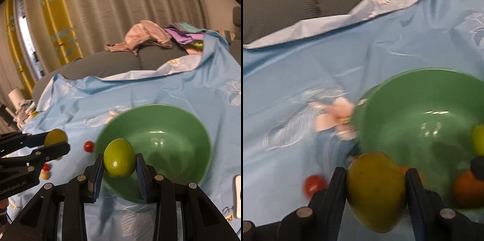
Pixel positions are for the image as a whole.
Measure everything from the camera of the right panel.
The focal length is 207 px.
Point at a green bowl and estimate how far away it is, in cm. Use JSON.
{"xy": [395, 91], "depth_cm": 27.4}
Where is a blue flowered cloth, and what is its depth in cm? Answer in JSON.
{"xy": [243, 111], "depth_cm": 33.4}
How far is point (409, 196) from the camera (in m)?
0.10
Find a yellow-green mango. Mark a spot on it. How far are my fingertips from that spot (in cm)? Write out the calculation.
Where the fingertips would meet: at (378, 175), depth ≈ 13.1 cm
Yellow-green mango: at (376, 193), depth ≈ 9.6 cm
Forward = object depth - fingertip depth = 9.6 - 13.1 = -3.5 cm
Right of the fingertips ≈ -0.1 cm
Down from the fingertips ≈ 0.0 cm
Distance = √(forward² + right² + down²) = √((-3.5)² + (-0.1)² + 0.0²) = 3.5 cm
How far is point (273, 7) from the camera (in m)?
0.42
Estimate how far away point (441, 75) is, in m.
0.28
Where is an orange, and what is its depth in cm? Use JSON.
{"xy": [471, 188], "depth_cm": 20.5}
